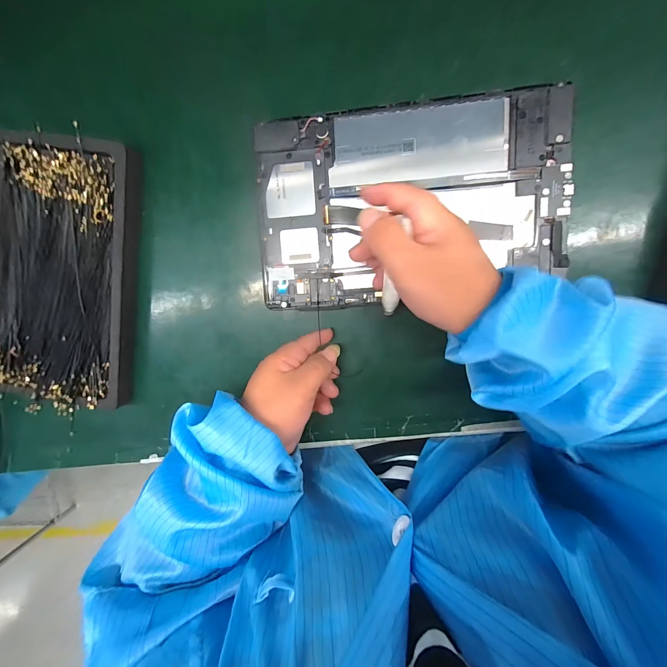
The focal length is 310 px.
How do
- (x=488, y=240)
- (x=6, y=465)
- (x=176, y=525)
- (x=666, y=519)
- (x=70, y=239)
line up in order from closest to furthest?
(x=666, y=519)
(x=176, y=525)
(x=488, y=240)
(x=70, y=239)
(x=6, y=465)

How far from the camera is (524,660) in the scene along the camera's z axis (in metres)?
0.132

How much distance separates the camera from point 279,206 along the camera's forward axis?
0.837 feet

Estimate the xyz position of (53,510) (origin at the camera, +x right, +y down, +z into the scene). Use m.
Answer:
(-1.092, 0.689, 1.192)

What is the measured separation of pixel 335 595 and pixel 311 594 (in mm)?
15

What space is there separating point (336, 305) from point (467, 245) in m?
0.119

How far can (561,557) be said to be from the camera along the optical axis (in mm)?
153

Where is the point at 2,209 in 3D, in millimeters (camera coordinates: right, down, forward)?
(-315, -119, 292)

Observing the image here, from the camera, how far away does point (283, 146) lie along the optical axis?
0.246 metres

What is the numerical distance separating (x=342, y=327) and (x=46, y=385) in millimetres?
299

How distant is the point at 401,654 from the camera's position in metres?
0.151

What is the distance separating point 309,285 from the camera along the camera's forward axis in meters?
0.262

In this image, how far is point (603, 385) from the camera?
16.7cm

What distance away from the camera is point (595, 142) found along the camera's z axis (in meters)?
0.244

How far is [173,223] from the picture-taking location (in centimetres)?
29.2

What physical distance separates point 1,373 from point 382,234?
39.2cm

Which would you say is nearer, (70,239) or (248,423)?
(248,423)

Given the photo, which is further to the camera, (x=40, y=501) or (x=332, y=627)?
(x=40, y=501)

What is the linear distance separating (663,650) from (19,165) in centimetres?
52.3

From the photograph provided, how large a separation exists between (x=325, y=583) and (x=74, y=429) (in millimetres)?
288

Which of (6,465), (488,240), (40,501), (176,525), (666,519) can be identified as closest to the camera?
(666,519)

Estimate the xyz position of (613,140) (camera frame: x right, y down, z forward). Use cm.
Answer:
(22.2, -15.3, 24.3)

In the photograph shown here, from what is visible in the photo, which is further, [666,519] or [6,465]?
[6,465]
